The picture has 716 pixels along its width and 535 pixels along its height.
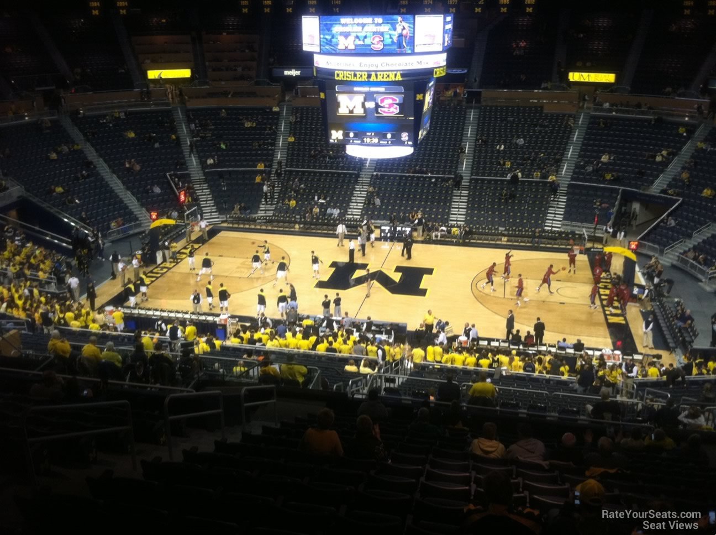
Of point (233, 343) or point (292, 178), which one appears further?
point (292, 178)

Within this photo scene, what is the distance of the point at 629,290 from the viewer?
2788 centimetres

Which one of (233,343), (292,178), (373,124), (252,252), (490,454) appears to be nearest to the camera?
(490,454)

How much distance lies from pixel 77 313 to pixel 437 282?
15215 mm

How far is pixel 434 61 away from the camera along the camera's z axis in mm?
27328

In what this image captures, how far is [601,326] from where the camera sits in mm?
26344

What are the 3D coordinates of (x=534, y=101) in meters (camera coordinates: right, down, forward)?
(11.40, -10.69, 43.84)

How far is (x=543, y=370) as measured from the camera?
2094 cm

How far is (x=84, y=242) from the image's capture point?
104 ft

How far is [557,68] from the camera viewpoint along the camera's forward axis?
155ft

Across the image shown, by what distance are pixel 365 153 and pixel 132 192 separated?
15989 millimetres

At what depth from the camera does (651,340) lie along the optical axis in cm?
2494

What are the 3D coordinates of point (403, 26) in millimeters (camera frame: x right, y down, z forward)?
(1780, -9397, 26516)

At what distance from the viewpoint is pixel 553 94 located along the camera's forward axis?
1729 inches

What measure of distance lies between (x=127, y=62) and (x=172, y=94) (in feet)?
18.5

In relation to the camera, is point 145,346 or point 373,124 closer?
point 145,346

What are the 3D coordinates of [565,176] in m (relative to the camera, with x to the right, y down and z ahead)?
(12.04, -5.28, 39.41)

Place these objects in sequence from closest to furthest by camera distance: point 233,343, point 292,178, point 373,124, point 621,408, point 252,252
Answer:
1. point 621,408
2. point 233,343
3. point 373,124
4. point 252,252
5. point 292,178

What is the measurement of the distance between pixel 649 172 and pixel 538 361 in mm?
20848

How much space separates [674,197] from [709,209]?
2.27 meters

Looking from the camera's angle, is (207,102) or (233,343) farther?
(207,102)

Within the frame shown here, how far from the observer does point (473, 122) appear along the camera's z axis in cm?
4388

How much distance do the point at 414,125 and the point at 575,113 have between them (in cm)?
1869
